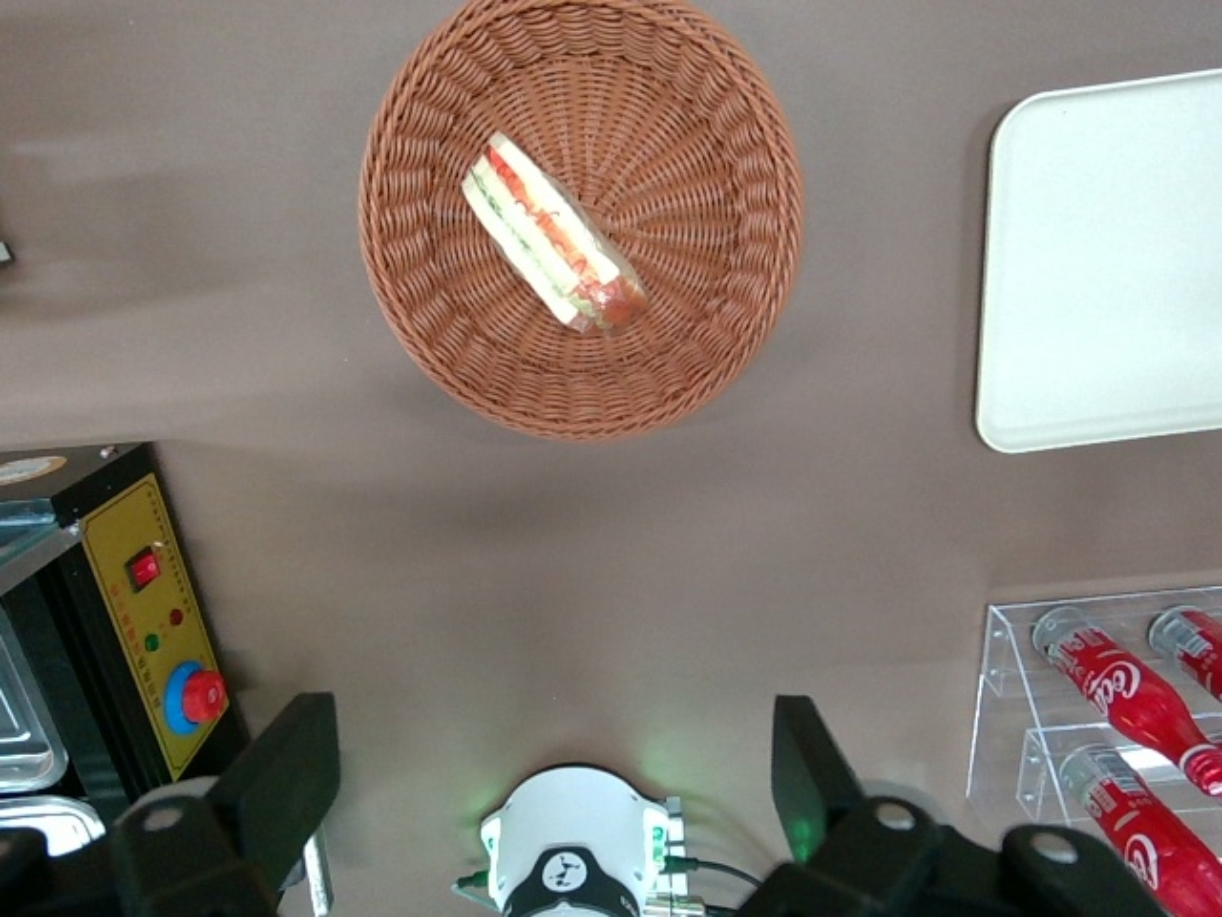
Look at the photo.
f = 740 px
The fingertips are 43 cm off the table.
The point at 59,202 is 0 cm above the table.
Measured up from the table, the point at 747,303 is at 4 cm.
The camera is 57 cm above the table.
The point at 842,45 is 0 cm above the table.
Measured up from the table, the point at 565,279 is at 12 cm.
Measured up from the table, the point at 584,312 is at 13 cm.
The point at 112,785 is 15 cm above the table.
